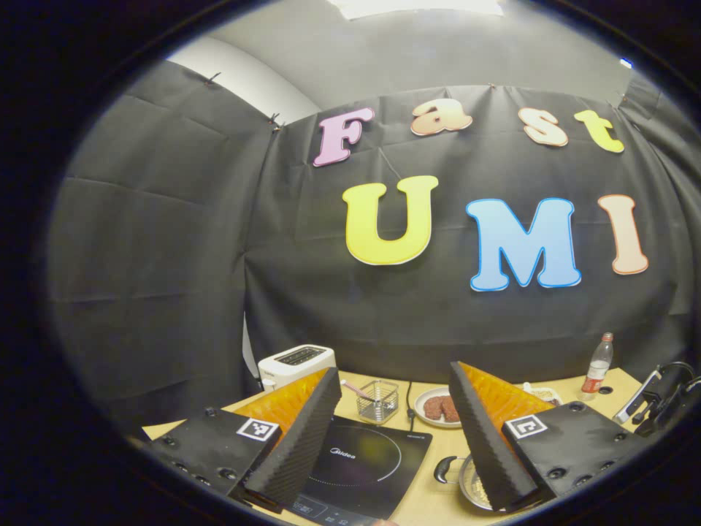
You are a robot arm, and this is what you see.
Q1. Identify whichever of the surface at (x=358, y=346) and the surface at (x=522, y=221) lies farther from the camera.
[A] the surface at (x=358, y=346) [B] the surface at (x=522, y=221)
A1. A

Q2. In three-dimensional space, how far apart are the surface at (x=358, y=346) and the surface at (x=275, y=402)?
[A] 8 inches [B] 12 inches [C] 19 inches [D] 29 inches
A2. D

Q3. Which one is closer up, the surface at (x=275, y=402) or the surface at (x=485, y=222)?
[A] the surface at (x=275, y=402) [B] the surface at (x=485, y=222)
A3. A

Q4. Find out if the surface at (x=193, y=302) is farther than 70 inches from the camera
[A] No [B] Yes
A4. A

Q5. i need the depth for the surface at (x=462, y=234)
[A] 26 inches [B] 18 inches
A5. A

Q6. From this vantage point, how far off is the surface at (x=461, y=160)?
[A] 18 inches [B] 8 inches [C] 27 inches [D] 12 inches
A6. C

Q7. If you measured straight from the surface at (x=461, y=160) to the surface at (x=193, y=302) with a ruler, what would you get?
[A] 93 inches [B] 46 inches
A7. B

